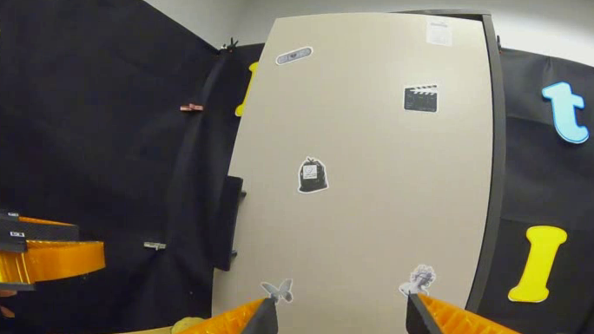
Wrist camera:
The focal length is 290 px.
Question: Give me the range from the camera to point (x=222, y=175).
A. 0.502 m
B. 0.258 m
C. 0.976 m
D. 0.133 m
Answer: C

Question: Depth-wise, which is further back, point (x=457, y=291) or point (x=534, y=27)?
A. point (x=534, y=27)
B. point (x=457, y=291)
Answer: A

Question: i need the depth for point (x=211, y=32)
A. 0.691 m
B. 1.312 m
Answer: B

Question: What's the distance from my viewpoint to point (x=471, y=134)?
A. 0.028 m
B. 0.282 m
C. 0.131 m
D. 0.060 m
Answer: B

